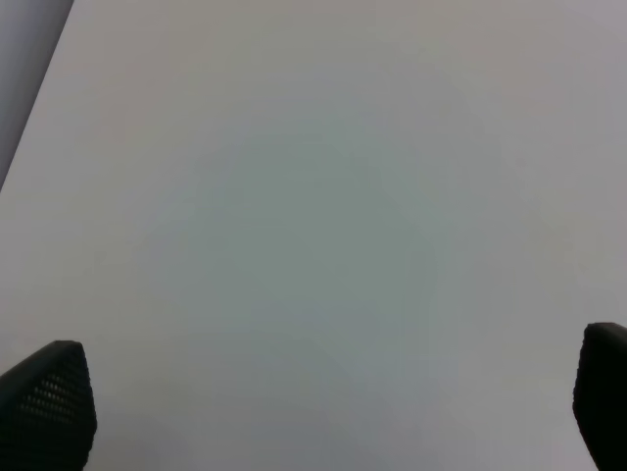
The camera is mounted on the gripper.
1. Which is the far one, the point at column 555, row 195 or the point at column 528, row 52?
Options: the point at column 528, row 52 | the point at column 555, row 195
the point at column 528, row 52
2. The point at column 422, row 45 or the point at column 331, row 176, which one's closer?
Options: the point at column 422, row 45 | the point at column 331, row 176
the point at column 331, row 176
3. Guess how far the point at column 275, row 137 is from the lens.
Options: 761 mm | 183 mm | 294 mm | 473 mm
473 mm
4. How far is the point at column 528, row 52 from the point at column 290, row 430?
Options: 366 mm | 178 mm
366 mm
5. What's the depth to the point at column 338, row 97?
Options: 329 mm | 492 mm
492 mm
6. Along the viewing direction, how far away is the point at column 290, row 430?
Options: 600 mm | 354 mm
354 mm
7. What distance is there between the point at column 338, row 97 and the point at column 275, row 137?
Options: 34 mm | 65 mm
65 mm
